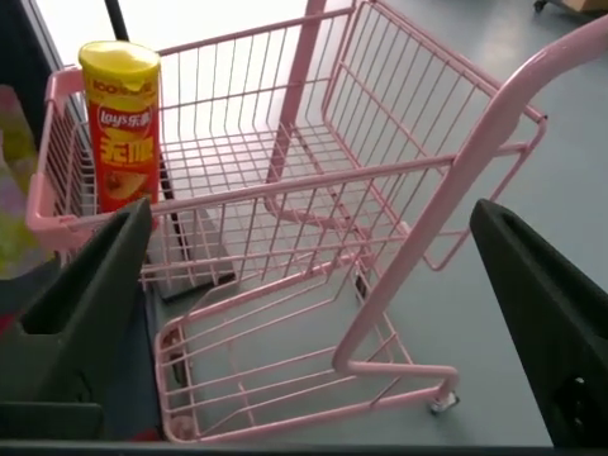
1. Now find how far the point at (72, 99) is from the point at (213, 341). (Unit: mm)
649
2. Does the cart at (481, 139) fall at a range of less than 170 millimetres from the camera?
No.
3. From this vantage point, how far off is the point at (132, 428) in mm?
796
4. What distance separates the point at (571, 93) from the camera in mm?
2060
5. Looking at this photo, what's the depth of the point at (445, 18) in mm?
2671
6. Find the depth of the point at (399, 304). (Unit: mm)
1169
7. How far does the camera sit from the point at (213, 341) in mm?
996
